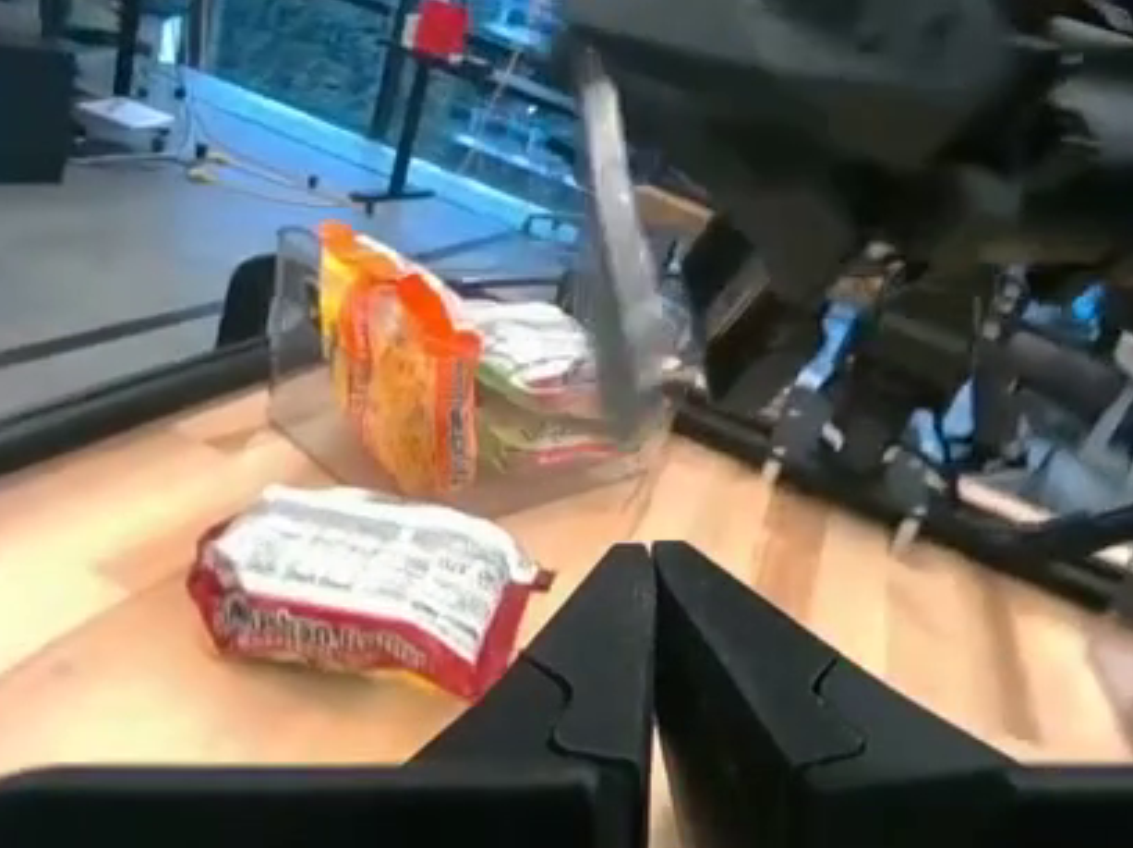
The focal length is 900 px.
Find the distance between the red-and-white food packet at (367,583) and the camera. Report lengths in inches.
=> 12.8 inches.
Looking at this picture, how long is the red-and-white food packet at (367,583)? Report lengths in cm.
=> close to 12.6 centimeters
